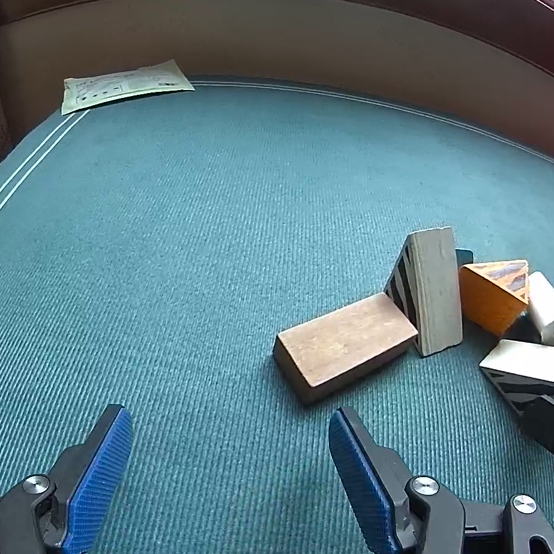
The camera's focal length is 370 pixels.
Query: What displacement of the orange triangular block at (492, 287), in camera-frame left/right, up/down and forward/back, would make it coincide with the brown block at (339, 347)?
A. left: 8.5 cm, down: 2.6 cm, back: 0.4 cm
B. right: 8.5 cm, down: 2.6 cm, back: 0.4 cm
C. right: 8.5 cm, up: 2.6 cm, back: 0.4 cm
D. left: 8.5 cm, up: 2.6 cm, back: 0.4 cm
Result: A
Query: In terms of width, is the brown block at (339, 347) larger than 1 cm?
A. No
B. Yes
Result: B
